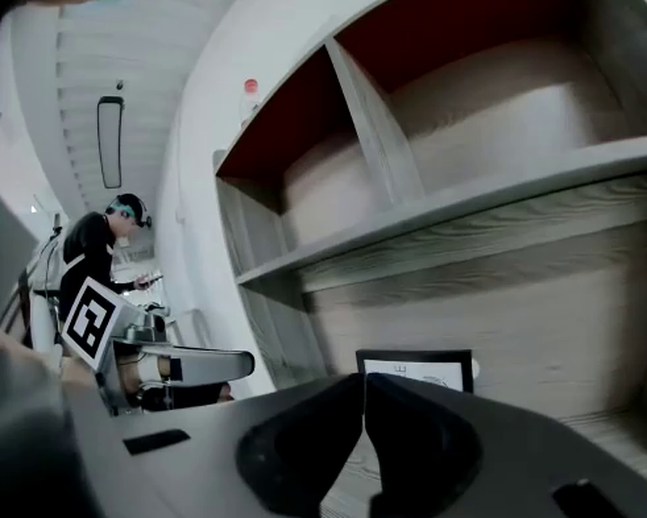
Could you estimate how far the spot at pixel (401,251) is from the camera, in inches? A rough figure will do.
10
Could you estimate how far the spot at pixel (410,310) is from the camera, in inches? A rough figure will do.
11
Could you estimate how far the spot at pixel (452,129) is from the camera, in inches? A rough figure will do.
8
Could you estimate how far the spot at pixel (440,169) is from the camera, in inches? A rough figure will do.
9
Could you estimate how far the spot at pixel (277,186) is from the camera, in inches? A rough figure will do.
18
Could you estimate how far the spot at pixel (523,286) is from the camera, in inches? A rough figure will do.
6
